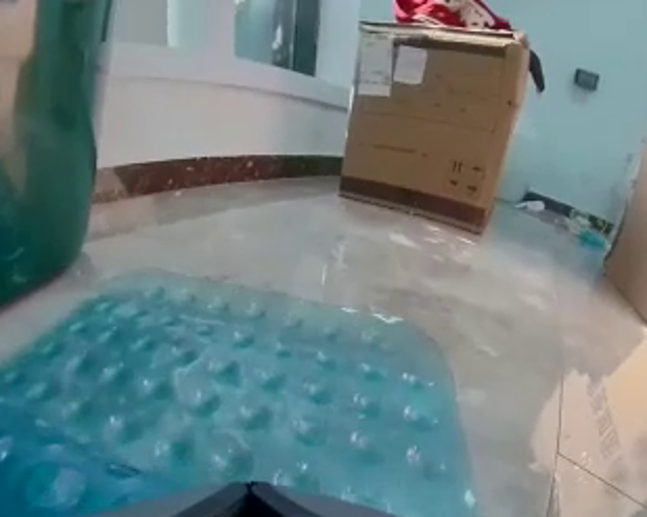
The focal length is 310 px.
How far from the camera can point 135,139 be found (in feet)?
2.58

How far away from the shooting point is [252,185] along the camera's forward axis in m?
1.11

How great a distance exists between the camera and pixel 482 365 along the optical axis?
0.32 meters

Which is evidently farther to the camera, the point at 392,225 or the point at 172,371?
the point at 392,225

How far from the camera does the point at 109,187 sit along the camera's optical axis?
759 mm

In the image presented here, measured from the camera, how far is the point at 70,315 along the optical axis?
0.891ft

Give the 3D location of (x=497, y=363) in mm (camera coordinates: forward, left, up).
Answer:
(326, -194, -105)

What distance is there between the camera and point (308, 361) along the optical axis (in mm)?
273

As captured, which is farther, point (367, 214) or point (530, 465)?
point (367, 214)

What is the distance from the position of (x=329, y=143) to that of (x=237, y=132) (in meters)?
0.57

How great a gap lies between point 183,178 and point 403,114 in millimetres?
682

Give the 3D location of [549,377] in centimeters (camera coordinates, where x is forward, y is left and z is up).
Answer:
(31.8, -26.1, -11.9)

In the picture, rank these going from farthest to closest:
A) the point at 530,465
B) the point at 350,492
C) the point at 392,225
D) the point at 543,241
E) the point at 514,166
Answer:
the point at 514,166
the point at 543,241
the point at 392,225
the point at 530,465
the point at 350,492

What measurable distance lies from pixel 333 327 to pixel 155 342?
181 millimetres

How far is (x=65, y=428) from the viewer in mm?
151

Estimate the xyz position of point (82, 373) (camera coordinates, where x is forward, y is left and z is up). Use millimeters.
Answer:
(201, 196, -87)

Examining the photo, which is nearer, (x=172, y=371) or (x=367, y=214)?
(x=172, y=371)

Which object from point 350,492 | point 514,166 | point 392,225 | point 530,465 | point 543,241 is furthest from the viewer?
point 514,166

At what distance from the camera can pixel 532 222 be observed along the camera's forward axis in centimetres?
148.4

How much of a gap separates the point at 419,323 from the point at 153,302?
31.0 centimetres

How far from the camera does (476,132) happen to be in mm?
851

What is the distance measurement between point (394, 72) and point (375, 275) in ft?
2.32

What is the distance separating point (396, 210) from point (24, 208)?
93.5 cm
